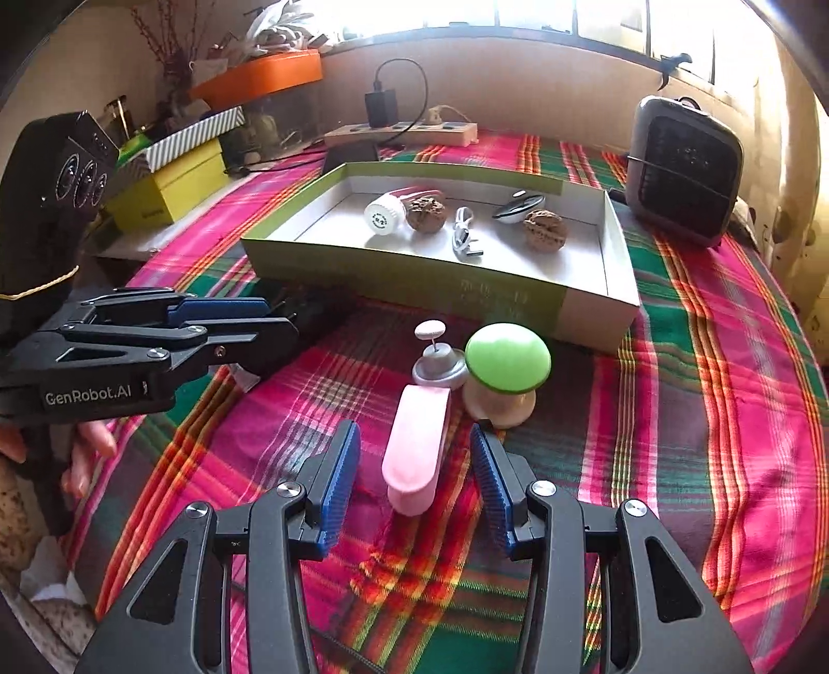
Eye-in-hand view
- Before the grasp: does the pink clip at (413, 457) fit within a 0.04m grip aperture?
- Yes.
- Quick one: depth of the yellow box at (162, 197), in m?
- 0.325m.
